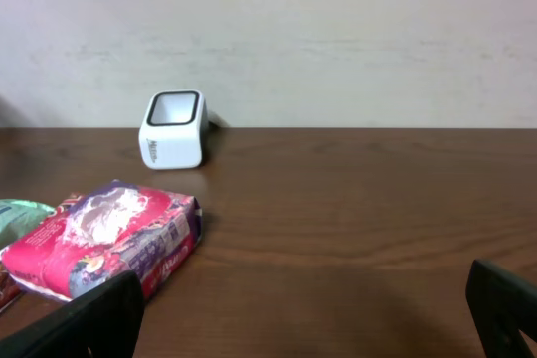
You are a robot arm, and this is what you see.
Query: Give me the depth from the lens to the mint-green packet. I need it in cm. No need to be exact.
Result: Depth: 33 centimetres.
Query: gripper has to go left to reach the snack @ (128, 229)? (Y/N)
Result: Y.
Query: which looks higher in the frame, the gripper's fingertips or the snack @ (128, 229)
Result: In the frame, the snack @ (128, 229) appears higher than the gripper's fingertips.
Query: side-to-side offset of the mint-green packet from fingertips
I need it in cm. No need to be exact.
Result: That's 30 centimetres left.
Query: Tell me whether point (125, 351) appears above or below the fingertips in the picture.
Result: Point (125, 351) appears below the fingertips in the picture.
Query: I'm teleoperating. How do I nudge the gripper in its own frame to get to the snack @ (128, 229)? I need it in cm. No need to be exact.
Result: Move the gripper 15 centimetres left, 9 centimetres down and 17 centimetres forward.
